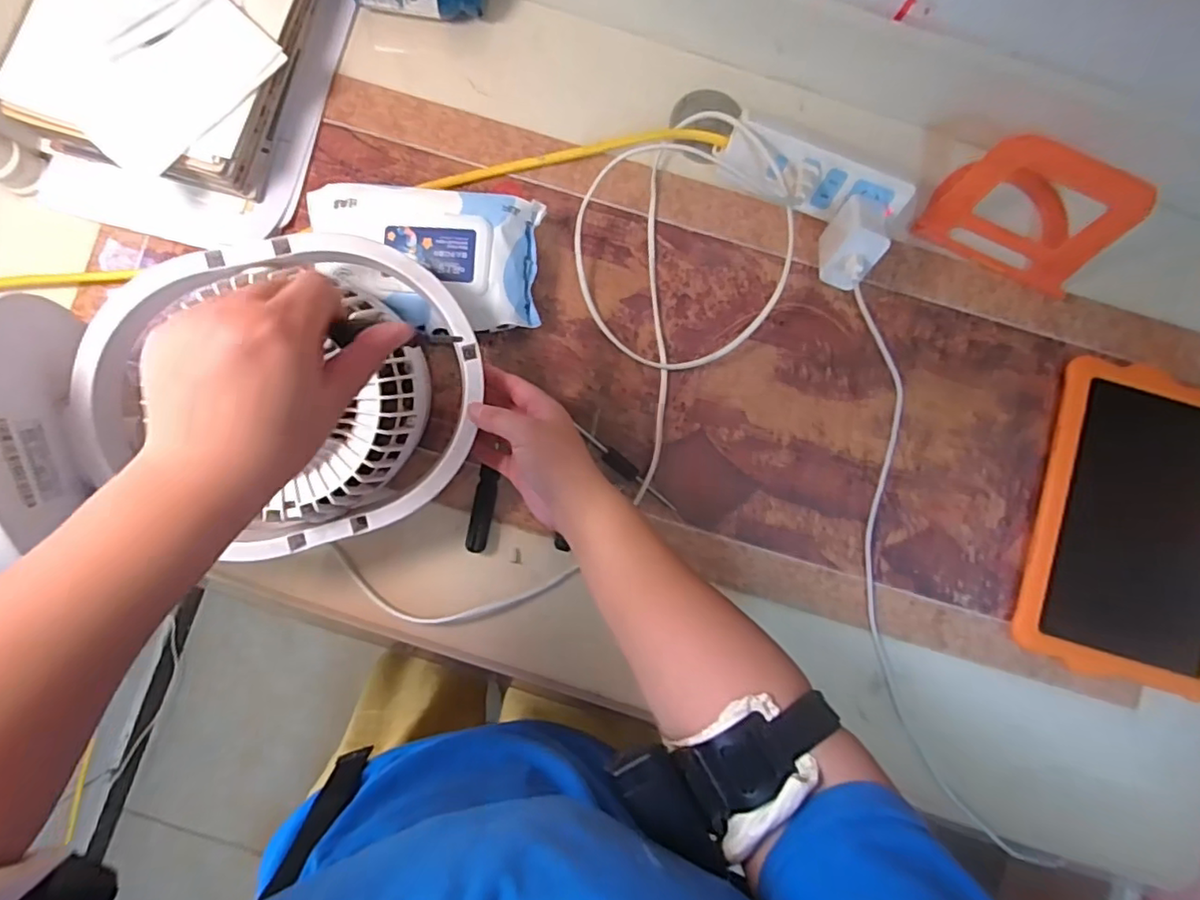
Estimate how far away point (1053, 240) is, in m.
0.466
